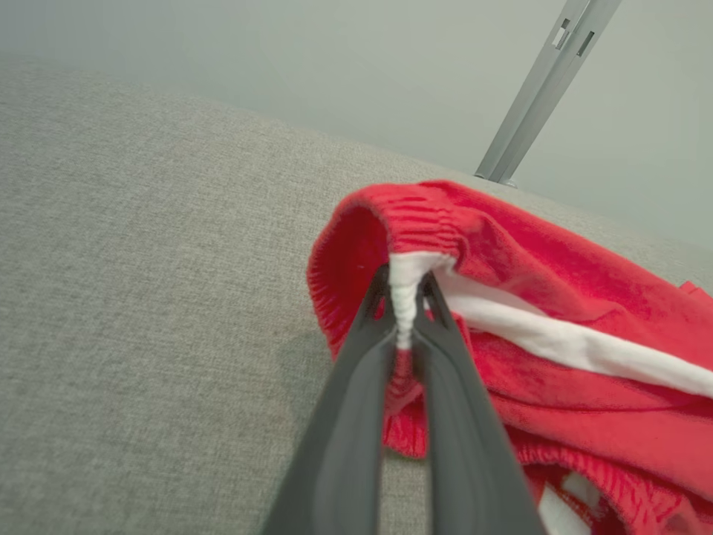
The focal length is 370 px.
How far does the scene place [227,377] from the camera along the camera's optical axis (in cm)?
13.5

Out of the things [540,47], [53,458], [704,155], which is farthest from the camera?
[704,155]

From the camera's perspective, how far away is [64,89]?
0.25 metres

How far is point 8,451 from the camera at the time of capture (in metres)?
0.11

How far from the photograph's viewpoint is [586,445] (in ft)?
0.36

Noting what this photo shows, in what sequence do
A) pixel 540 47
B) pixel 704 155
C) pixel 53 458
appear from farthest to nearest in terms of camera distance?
pixel 704 155, pixel 540 47, pixel 53 458

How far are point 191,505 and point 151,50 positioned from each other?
62.5 centimetres

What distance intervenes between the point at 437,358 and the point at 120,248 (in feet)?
0.49

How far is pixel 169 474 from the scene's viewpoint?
112 mm

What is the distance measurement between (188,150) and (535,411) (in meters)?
0.23

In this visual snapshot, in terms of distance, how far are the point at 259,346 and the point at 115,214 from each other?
0.10 metres

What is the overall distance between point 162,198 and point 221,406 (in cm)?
11.6

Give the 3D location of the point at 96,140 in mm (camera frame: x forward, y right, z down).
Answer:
(211, -147, -72)

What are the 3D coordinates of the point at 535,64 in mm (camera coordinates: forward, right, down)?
(511, 270, -308)

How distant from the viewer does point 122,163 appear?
0.20m

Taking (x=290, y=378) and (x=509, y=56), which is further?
(x=509, y=56)

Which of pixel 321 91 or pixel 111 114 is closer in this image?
pixel 111 114

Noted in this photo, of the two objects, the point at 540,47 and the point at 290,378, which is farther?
the point at 540,47

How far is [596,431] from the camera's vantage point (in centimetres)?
11.1

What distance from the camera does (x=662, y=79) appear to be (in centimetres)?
50.7

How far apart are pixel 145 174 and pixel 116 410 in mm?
131

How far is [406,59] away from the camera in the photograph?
1.698 feet

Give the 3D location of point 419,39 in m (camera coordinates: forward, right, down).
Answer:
(0.499, 0.090, -0.328)
